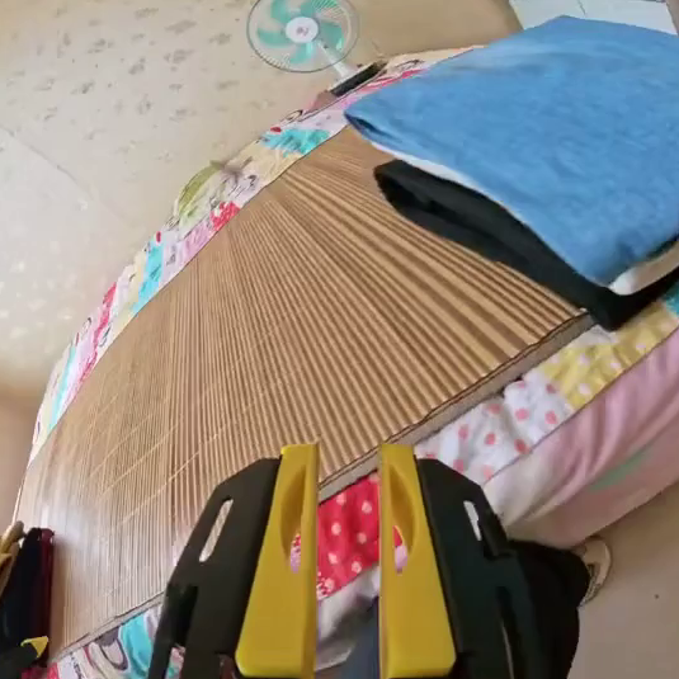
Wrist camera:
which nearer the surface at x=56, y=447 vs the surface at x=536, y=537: surface at x=536, y=537
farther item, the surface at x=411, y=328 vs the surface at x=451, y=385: surface at x=411, y=328
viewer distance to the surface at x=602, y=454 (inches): 7.9
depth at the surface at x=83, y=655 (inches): 11.7
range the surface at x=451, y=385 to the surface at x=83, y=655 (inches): 24.6
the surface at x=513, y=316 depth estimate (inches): 10.8
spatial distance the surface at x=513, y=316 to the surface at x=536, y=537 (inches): 7.0
